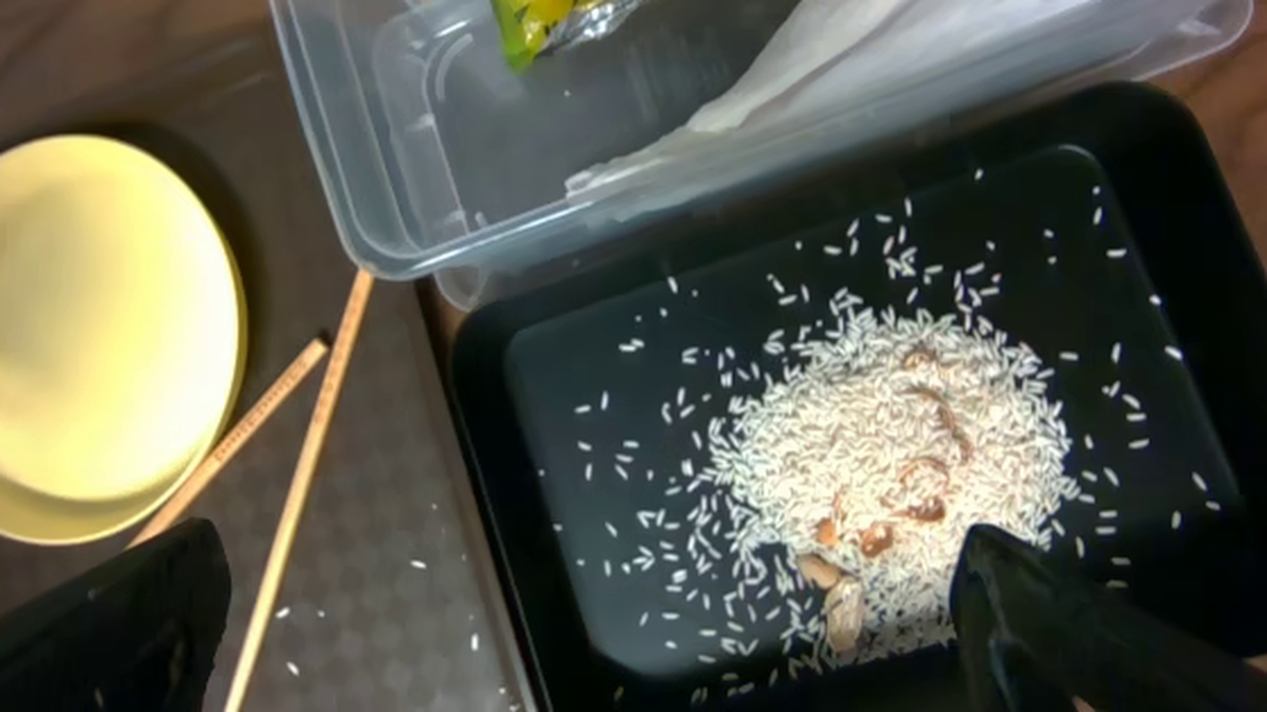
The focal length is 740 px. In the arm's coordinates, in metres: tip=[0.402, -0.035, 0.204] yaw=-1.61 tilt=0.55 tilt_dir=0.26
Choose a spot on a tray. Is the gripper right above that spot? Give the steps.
Tray: pixel (1109, 153)
Spot straight below the gripper: (673, 452)
Gap right in the image ~ 0.165 m
Gap up in the image ~ 0.115 m
Image right, in the arm's axes = (cos(yaw), sin(yaw)) = (cos(-1.61), sin(-1.61)) = (-0.039, -0.999)
Image up, in the arm's axes = (-sin(yaw), cos(yaw)) = (0.999, -0.039)
Move = gap right * image right + gap up * image up = 0.165 * (-0.039, -0.999) + 0.115 * (0.999, -0.039) = (0.108, -0.169) m
Target = tip + move = (0.402, -0.035) + (0.108, -0.169) = (0.510, -0.204) m
Distance to move = sqrt(0.108**2 + (-0.169)**2) = 0.201 m
Lined up (within 0.02 m)? 0.201 >= 0.02, so no
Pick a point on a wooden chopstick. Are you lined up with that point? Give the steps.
Wooden chopstick: pixel (356, 300)
Spot straight below the gripper: (673, 452)
Gap right in the image ~ -0.140 m
Gap up in the image ~ 0.064 m
Image right, in the arm's axes = (cos(yaw), sin(yaw)) = (cos(-1.61), sin(-1.61)) = (-0.039, -0.999)
Image up, in the arm's axes = (-sin(yaw), cos(yaw)) = (0.999, -0.039)
Move = gap right * image right + gap up * image up = -0.140 * (-0.039, -0.999) + 0.064 * (0.999, -0.039) = (0.069, 0.137) m
Target = tip + move = (0.402, -0.035) + (0.069, 0.137) = (0.471, 0.102) m
Distance to move = sqrt(0.069**2 + 0.137**2) = 0.153 m
Lined up (within 0.02 m)? 0.153 >= 0.02, so no
